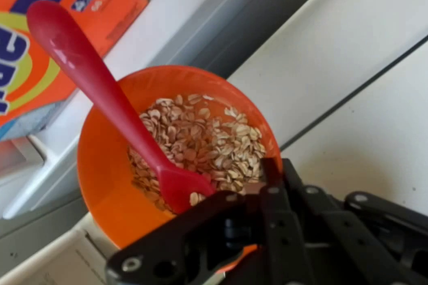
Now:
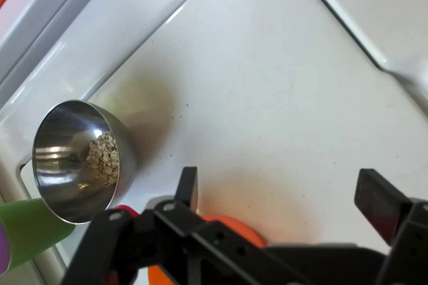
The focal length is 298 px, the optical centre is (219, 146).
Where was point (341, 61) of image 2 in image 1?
out of view
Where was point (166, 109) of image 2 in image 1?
hidden
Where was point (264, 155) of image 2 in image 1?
out of view
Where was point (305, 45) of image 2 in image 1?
out of view
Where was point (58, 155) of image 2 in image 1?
hidden
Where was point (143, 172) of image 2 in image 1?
hidden
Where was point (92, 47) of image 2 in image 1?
hidden
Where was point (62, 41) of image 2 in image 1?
hidden
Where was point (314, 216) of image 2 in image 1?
out of view
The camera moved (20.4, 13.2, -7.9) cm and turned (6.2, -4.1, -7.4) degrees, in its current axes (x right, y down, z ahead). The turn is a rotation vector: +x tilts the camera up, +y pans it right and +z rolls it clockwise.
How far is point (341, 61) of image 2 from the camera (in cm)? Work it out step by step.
In image 1: out of view, so can't triangulate
Estimated depth ~ 25.5 cm
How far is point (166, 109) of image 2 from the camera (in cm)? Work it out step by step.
In image 1: hidden, so can't triangulate
Estimated depth ~ 32.6 cm
